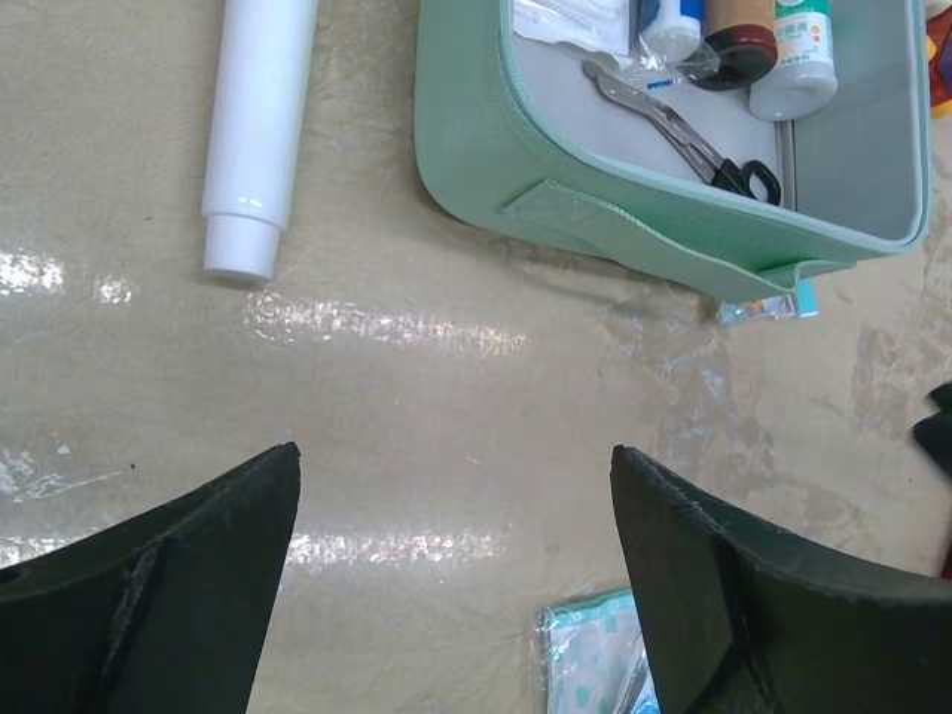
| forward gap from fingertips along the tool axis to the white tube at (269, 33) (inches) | 6.0 |
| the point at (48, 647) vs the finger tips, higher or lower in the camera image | lower |
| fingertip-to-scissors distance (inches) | 10.5 |
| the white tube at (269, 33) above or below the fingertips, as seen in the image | above |
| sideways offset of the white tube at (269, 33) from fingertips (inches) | left 2.8 |
